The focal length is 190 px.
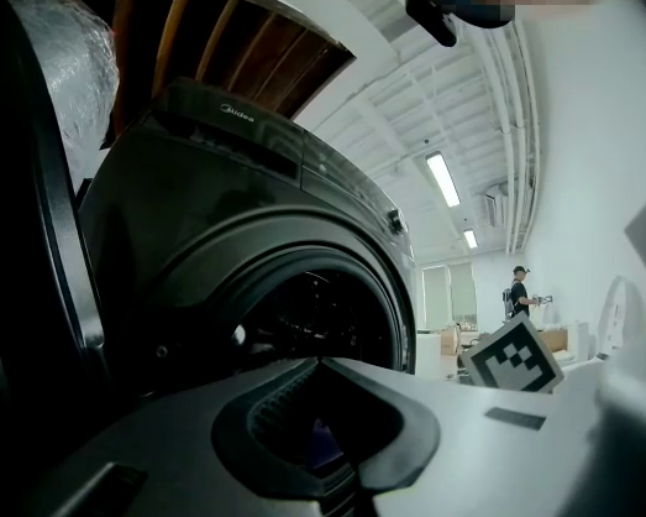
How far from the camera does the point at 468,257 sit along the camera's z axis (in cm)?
468.0

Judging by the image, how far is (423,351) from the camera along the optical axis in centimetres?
256.9

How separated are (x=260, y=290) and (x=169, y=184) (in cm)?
12.6

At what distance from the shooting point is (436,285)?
509.7 cm

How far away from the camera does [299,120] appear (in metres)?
1.63

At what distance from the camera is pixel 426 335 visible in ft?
9.18

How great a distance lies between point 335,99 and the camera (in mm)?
1406

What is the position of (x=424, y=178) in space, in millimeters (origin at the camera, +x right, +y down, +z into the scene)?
(1371, -1089, 2285)

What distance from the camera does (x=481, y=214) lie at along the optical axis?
10.198ft

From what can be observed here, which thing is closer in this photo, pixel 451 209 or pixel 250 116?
pixel 250 116

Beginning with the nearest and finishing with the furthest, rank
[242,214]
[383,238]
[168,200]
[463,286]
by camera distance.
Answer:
[168,200] < [242,214] < [383,238] < [463,286]

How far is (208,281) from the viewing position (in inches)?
5.46

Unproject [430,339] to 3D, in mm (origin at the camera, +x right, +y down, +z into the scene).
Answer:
(1746, 1283, 2633)

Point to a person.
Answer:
(519, 291)

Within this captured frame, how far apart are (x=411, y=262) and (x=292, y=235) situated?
345 millimetres

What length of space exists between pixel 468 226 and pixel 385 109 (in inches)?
131.48

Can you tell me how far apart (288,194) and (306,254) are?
2.88 inches

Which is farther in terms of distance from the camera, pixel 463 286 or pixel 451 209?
pixel 463 286
